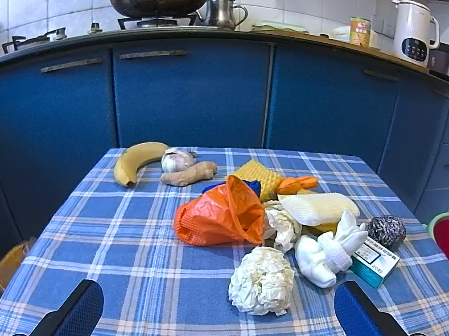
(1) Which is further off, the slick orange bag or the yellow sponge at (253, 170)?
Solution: the yellow sponge
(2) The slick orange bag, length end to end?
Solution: about 9.3 cm
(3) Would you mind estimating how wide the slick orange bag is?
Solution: about 6.2 cm
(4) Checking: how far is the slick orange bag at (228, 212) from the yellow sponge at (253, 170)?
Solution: about 14.3 cm
